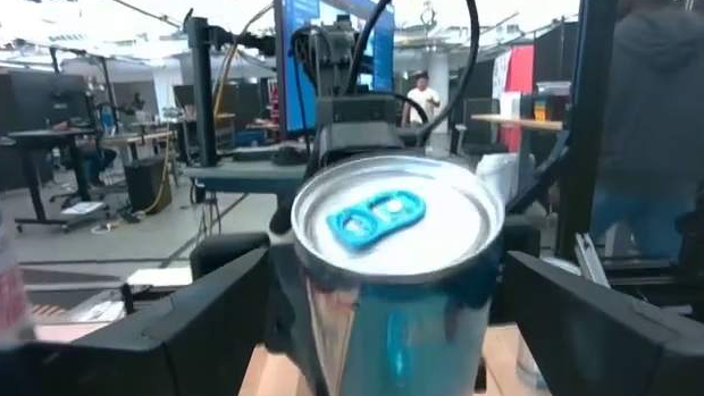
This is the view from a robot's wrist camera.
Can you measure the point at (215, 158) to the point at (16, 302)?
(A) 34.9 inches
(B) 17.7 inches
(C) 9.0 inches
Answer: (A) 34.9 inches
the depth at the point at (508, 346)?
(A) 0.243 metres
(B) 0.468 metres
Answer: (B) 0.468 metres
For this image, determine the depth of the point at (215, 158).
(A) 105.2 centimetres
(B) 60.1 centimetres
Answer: (A) 105.2 centimetres
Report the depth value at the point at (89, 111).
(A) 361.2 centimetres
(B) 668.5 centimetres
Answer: (A) 361.2 centimetres
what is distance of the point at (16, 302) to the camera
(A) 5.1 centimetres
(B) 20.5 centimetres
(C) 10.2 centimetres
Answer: (B) 20.5 centimetres
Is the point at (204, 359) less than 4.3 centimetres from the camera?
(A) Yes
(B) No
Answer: (B) No
